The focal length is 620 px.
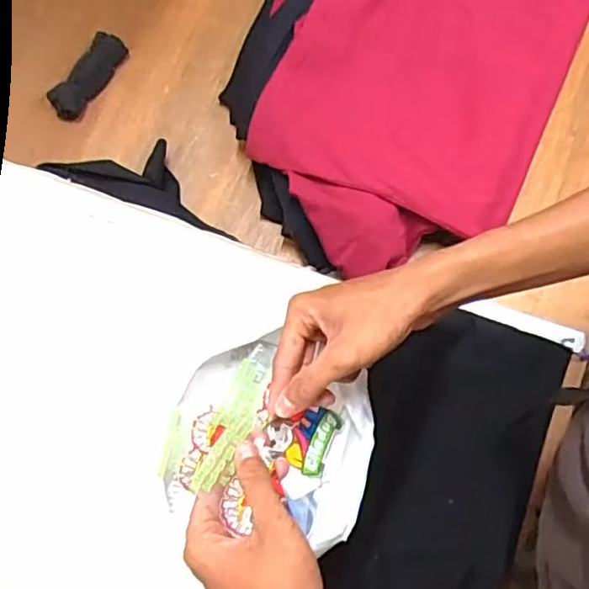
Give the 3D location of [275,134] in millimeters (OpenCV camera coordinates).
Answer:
(-21, -180, 696)

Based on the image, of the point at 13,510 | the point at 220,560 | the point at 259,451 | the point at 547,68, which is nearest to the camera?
the point at 220,560

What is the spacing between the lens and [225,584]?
381 millimetres

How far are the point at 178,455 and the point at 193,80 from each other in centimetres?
54.3

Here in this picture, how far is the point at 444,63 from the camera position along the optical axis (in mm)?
784

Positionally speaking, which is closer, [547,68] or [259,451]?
[259,451]

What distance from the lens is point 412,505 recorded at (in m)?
0.679

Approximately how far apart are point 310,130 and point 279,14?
0.731 feet

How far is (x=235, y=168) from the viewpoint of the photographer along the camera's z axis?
799 mm

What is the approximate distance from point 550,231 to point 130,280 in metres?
0.385

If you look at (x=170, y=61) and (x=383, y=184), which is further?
(x=170, y=61)

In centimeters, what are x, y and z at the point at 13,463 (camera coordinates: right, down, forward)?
(-26.4, 15.9, 58.4)

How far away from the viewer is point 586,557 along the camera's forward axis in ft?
1.377

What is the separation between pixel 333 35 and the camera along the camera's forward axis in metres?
0.763

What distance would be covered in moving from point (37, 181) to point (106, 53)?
306mm

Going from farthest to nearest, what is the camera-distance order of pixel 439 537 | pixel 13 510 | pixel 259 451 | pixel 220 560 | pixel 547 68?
pixel 547 68 > pixel 439 537 > pixel 13 510 > pixel 259 451 > pixel 220 560

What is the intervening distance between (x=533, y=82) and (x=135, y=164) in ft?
1.687

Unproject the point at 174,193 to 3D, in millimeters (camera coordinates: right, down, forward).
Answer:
(-144, -121, 744)

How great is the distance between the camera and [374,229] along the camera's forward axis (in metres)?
0.695

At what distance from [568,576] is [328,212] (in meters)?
0.419

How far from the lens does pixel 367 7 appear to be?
790 mm

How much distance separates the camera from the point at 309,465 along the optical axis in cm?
50.7

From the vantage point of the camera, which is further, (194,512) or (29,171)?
(29,171)
